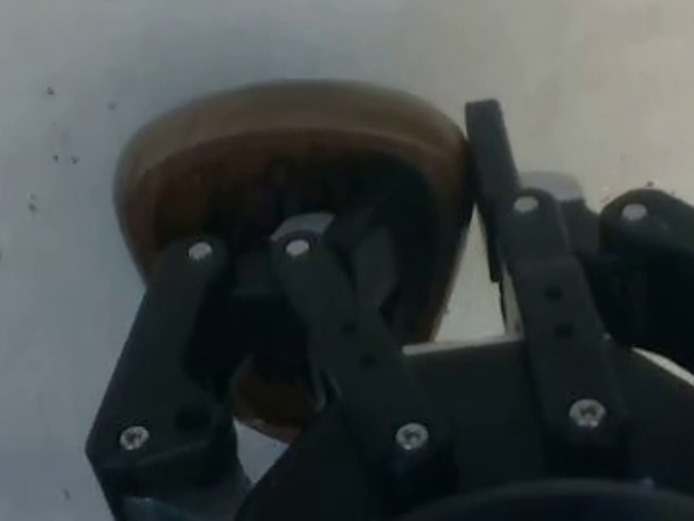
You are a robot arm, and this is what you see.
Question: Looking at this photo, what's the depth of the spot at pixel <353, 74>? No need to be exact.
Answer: 33 centimetres

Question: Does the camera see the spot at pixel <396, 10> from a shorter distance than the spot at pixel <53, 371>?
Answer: Yep

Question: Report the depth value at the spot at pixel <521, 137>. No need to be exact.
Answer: 34 centimetres

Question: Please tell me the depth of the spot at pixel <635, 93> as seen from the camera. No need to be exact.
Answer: 33 centimetres

